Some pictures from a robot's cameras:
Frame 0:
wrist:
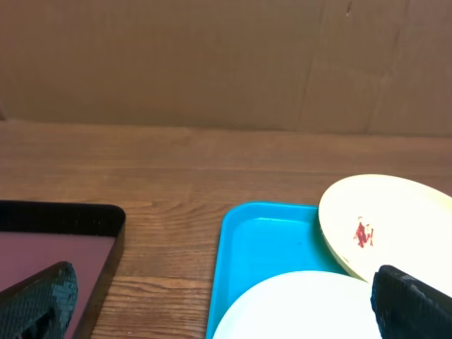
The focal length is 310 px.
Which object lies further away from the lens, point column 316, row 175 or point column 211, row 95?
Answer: point column 211, row 95
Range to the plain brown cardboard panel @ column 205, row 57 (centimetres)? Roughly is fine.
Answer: 53 centimeters
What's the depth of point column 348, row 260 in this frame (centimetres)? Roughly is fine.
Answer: 29 centimeters
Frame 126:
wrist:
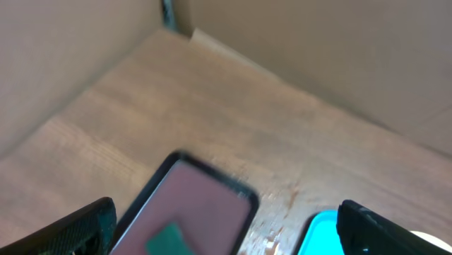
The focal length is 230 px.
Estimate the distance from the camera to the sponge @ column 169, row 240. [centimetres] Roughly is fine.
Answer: 38 centimeters
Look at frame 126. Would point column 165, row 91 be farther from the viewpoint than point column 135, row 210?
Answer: yep
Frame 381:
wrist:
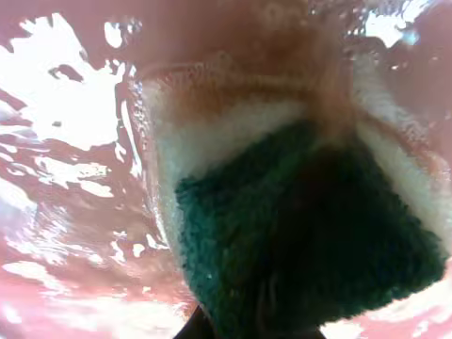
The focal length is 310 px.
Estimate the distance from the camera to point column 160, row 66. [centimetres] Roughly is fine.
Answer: 6 centimeters
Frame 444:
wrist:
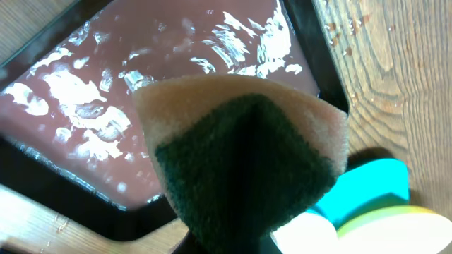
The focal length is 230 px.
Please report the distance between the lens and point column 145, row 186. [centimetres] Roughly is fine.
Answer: 26 centimeters
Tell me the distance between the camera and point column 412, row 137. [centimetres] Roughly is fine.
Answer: 28 centimeters
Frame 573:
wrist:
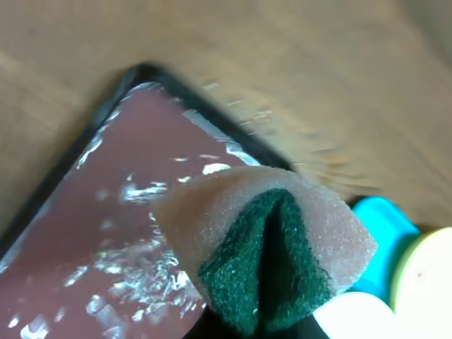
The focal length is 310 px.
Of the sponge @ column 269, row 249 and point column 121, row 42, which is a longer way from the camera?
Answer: point column 121, row 42
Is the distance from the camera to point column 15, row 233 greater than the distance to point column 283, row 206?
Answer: yep
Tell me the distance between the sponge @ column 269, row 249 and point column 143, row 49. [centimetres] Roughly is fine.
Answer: 27 centimeters
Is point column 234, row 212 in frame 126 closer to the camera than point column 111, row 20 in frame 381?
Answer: nope
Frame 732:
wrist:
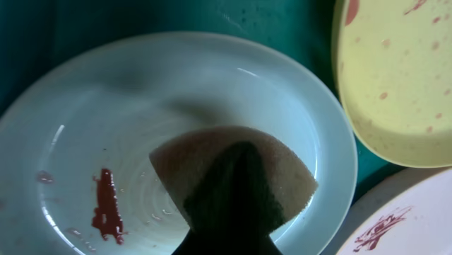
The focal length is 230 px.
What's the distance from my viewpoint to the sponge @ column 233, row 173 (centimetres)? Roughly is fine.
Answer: 7 centimeters
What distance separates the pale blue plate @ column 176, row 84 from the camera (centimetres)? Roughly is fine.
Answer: 11 centimeters
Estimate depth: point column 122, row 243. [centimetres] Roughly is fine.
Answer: 15 centimeters
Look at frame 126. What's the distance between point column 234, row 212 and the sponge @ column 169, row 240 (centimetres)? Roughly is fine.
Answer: 12 centimeters
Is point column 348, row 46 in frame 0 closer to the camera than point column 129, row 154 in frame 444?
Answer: nope
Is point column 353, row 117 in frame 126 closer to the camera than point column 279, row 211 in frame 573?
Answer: nope
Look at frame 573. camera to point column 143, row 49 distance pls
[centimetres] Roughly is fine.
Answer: 29 centimeters
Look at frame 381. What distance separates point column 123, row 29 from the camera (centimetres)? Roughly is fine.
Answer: 5 centimeters
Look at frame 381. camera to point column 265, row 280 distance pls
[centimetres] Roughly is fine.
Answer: 6 centimeters
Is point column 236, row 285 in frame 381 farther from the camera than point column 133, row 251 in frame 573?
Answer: nope
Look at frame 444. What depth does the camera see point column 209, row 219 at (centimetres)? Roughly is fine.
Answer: 6 centimeters
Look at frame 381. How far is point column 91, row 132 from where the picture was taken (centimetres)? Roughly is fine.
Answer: 7 centimeters
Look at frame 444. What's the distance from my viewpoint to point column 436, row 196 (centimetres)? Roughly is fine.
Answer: 36 centimeters
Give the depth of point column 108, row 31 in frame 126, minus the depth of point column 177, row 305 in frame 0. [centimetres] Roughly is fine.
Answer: 25 centimeters
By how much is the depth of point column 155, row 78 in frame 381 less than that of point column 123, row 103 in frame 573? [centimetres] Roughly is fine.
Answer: 22 centimeters
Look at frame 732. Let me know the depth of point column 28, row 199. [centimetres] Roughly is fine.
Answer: 12 centimeters
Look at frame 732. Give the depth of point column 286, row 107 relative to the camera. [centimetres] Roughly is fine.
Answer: 13 centimeters
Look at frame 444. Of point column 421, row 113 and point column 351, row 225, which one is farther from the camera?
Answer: point column 351, row 225
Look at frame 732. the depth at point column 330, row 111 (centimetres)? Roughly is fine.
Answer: 12 centimeters
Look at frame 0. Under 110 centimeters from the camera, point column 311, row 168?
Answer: yep
